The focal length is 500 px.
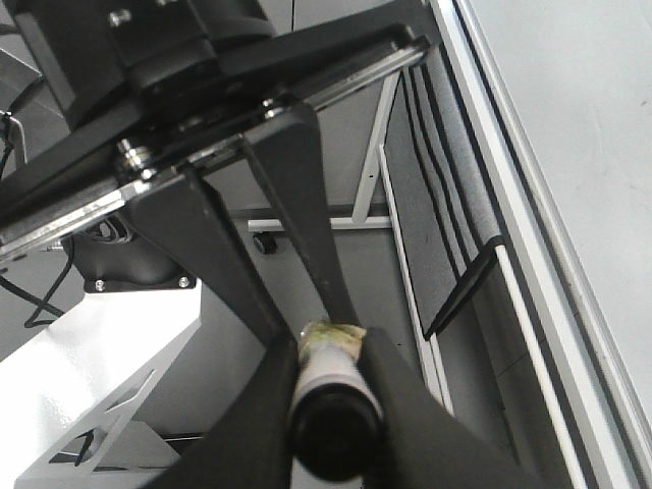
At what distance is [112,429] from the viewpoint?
0.501m

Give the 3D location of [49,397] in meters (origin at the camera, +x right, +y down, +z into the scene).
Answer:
(-0.231, 0.135, 0.414)

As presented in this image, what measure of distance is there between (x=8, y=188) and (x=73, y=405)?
34.6cm

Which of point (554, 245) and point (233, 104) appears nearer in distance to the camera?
point (233, 104)

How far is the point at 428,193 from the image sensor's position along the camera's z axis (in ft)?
2.322

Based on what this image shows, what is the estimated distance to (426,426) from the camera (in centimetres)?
7.4

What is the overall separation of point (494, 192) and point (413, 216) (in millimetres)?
254

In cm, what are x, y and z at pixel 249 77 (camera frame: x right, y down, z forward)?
(-2.1, -4.1, 13.3)

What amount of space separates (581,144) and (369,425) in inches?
14.62

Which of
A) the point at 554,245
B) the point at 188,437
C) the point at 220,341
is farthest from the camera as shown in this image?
the point at 220,341

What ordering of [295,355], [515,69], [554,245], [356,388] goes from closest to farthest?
[356,388] → [295,355] → [554,245] → [515,69]

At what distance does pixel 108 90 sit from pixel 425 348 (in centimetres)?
71.0

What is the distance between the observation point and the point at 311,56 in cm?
13.9

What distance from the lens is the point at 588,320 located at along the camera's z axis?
37.1 cm

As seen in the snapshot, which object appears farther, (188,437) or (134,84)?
(188,437)

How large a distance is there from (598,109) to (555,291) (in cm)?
15.2

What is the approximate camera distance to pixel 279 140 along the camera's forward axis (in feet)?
0.437

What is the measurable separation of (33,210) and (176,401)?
106.1cm

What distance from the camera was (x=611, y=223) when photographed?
351 millimetres

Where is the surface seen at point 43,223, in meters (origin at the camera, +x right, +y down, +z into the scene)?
(-0.080, -0.003, 0.141)

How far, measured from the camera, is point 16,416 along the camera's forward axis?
16.07 inches

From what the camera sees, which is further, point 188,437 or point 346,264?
point 346,264

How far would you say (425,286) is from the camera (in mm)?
741
